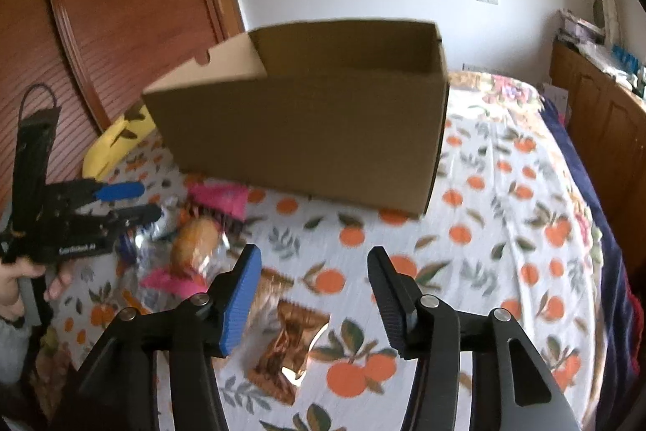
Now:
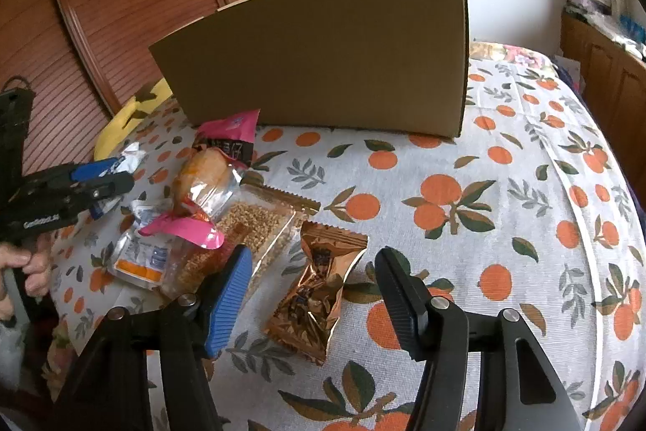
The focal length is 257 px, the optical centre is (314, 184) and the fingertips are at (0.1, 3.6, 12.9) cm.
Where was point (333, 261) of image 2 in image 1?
[302, 333]
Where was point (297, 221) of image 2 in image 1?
[274, 293]
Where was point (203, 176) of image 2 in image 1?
[201, 246]
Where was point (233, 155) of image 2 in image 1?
[224, 225]
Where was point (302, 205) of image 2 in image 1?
[279, 281]
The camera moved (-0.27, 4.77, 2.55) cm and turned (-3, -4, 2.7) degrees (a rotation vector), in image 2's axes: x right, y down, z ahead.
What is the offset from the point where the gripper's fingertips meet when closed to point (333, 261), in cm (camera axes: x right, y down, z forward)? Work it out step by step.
Match in image 1: (302, 333)
Lens distortion: too large to triangulate
Depth by eye: about 9.9 cm
Right of the camera = (x - centre x) * depth / focal length = (333 - 314) * 9.9 / 257 = 0.7 cm
Down from the camera = (y - centre y) * depth / focal length = (261 - 184) * 9.9 / 257 = 3.0 cm
From the fingertips = (right, down, depth) - fingertips = (0.7, 3.0, 9.9) - (0.1, 3.6, 12.9) = (0.6, -0.6, -3.0) cm
Between the fingers? maybe
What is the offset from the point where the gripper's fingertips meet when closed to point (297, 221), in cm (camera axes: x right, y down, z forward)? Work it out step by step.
Match in image 1: (274, 293)
Lens distortion: too large to triangulate
Depth by eye: about 14.7 cm
Right of the camera = (x - centre x) * depth / focal length = (297 - 314) * 14.7 / 257 = -1.0 cm
Down from the camera = (y - centre y) * depth / focal length = (221 - 184) * 14.7 / 257 = 2.1 cm
From the fingertips = (right, down, depth) - fingertips = (-1.0, 2.1, 14.7) - (0.1, 3.6, 12.9) = (-1.1, -1.5, 1.8) cm
Between the fingers? no
